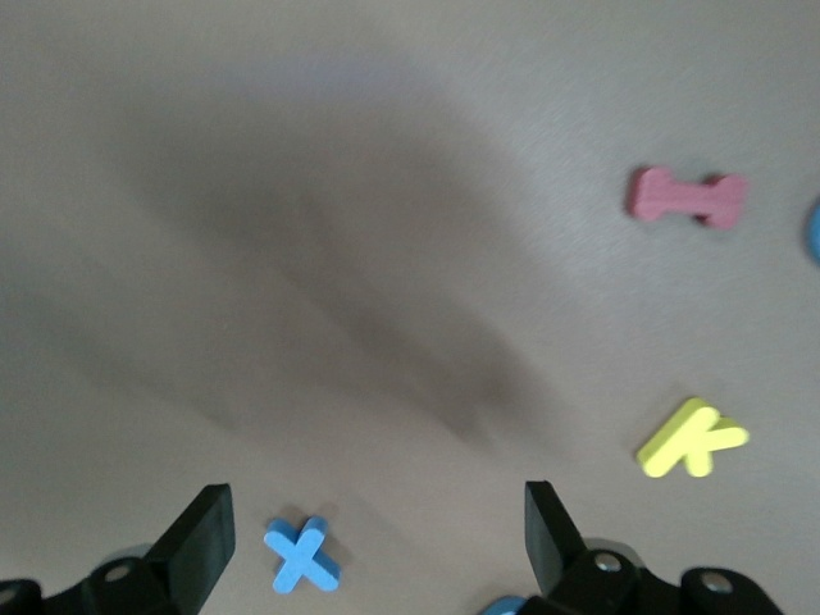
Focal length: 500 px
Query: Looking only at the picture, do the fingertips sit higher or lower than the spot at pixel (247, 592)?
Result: Higher.
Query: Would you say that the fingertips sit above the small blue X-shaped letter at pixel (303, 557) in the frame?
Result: Yes.
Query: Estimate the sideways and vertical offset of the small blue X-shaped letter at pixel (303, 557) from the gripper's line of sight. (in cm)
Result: Left: 3.5cm, then down: 5.0cm.
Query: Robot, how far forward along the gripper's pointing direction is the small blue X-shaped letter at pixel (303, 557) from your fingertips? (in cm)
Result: Approx. 3.8cm.
